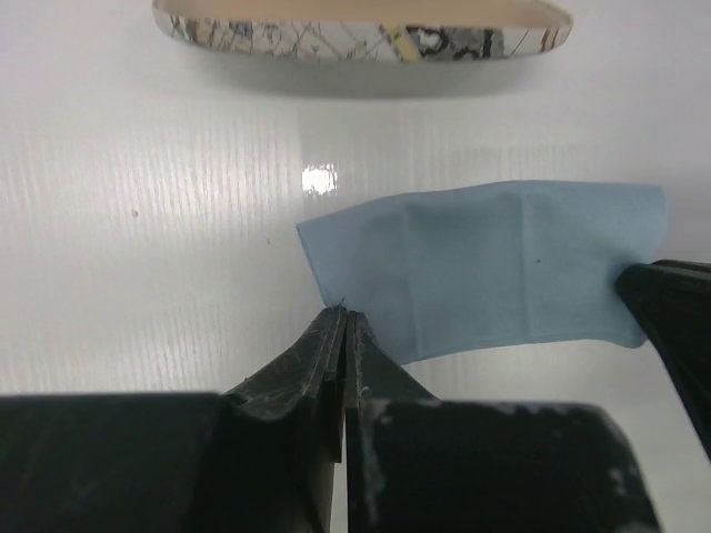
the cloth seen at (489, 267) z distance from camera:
6.5in
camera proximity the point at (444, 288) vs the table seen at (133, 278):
The point at (444, 288)
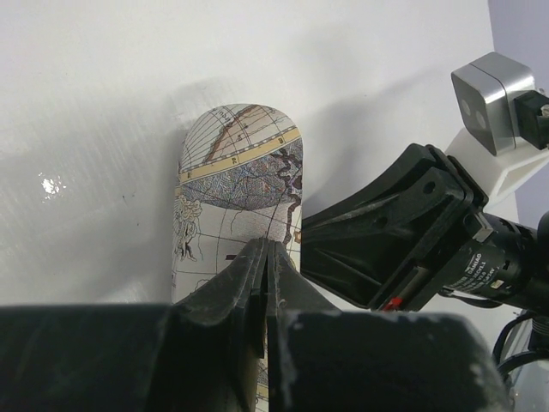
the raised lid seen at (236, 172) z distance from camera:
6.1in
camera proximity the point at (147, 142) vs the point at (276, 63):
The point at (147, 142)
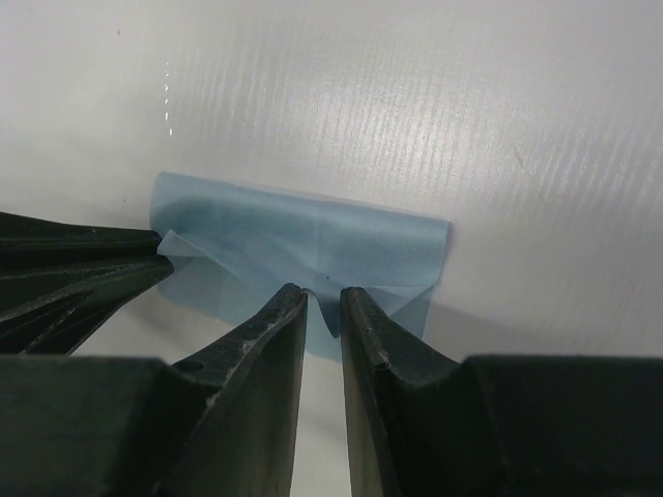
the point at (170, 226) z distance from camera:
7.8in
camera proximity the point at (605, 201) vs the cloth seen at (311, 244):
The point at (605, 201)
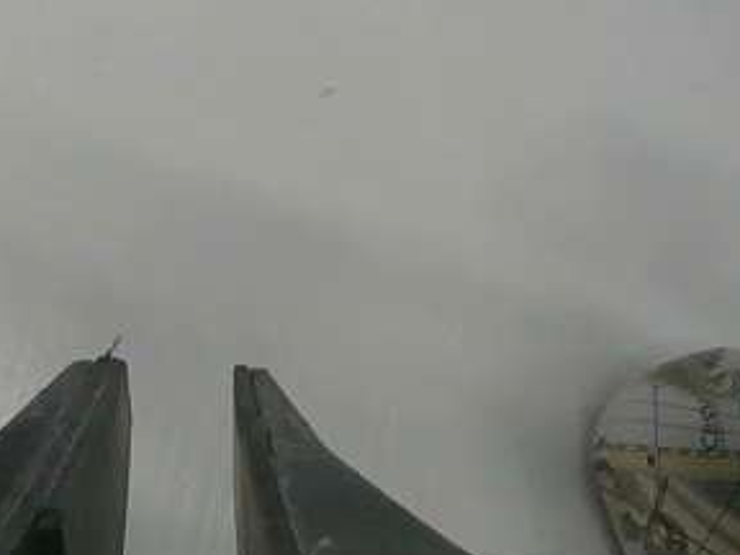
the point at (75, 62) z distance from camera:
9.9in
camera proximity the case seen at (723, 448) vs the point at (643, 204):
The case seen at (723, 448)
